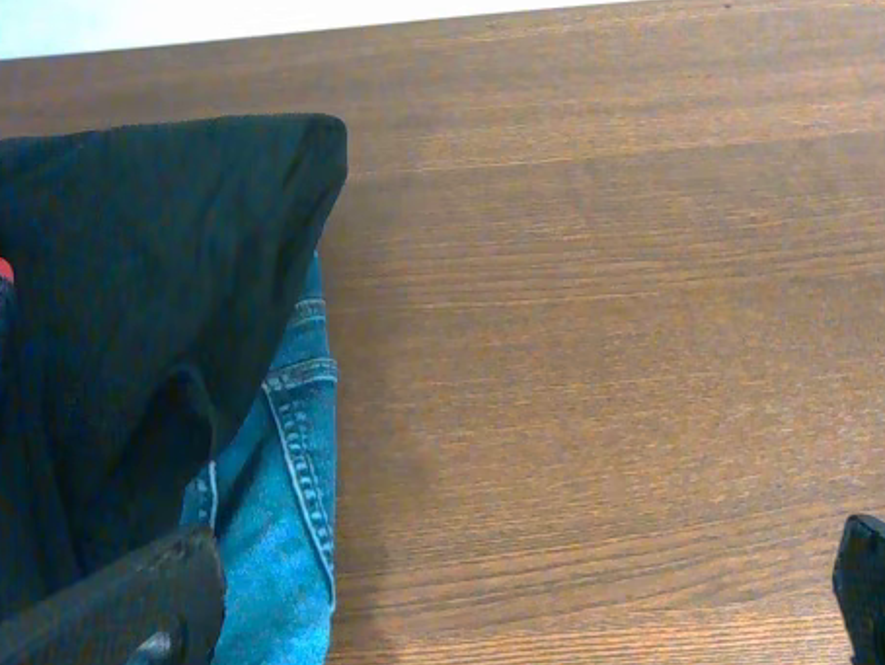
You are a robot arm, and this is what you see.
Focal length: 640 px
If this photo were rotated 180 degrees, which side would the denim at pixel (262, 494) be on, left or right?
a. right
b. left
a.
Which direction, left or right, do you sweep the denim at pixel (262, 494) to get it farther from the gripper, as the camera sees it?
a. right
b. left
b.
